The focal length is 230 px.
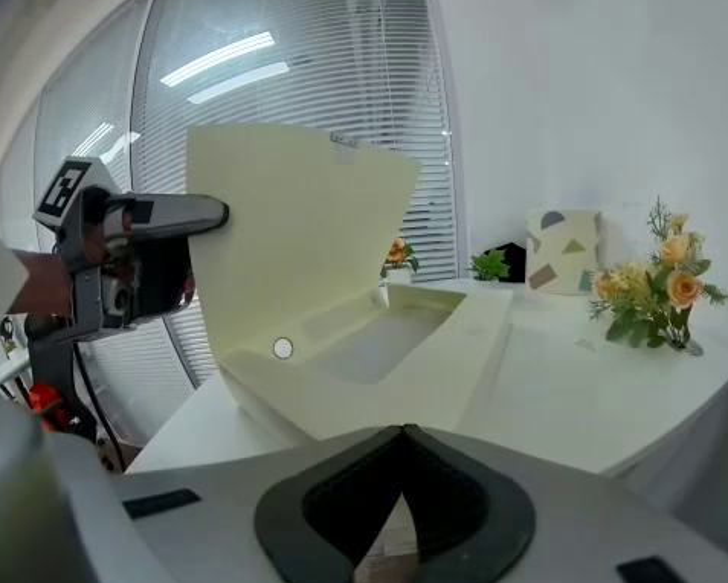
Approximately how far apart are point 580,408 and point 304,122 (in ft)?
2.756

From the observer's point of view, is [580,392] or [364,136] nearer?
[580,392]

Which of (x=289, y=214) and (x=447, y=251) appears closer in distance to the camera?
(x=289, y=214)

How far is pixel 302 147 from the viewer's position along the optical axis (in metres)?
0.207

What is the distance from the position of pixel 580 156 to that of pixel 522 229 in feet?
0.863

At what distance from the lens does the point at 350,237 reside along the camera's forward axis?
0.305 meters

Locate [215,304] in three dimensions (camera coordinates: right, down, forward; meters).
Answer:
(-0.136, 0.010, 0.199)

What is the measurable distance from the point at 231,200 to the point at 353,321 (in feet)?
0.780

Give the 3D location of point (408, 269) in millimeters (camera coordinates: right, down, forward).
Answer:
(102, -52, 528)

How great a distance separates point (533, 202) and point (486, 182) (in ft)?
0.542

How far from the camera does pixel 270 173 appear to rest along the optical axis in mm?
197

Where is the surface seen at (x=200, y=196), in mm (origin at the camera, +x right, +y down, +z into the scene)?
(-127, -74, 159)

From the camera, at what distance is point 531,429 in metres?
0.135

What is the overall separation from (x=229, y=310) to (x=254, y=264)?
0.049 metres

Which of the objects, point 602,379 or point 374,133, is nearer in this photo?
point 602,379

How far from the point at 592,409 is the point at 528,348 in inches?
4.93

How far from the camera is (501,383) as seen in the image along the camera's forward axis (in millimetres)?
200

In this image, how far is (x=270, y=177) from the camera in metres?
0.199

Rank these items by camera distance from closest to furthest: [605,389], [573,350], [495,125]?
[605,389] < [573,350] < [495,125]

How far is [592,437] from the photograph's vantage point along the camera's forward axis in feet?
0.337

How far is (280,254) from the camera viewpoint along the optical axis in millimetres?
236

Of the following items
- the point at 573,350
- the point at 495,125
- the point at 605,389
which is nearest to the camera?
the point at 605,389

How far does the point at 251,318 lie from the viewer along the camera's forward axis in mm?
235
